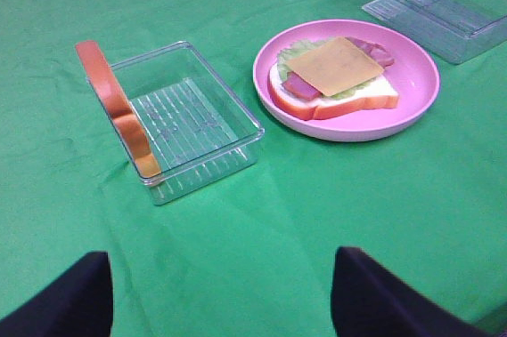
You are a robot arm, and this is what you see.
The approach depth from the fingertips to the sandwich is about 402 mm.
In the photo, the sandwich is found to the right of the gripper.
